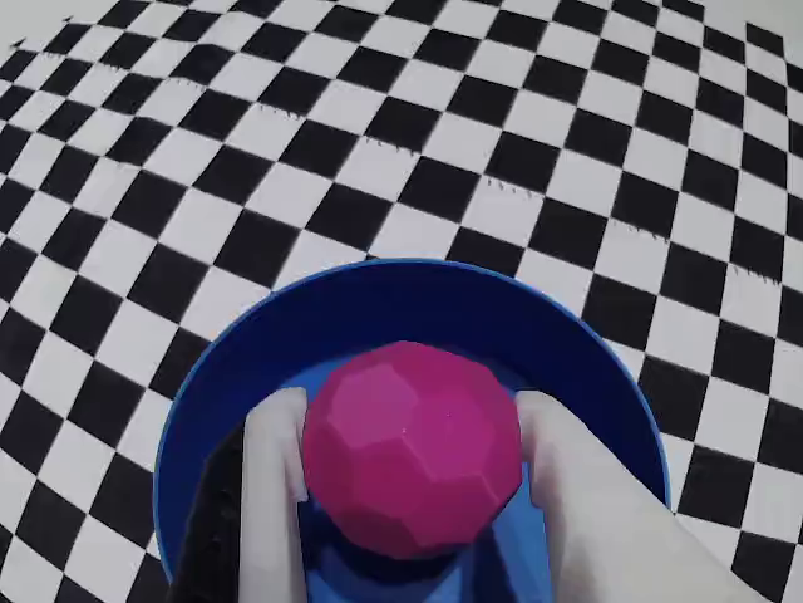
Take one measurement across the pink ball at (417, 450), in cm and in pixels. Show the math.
Physical size ~ 3.5 cm
Endpoints: (303, 450), (520, 450)
Size in pixels = 520 - 303 = 217 px
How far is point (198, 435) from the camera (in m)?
0.136
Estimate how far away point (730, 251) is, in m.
0.198
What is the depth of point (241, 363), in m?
0.143
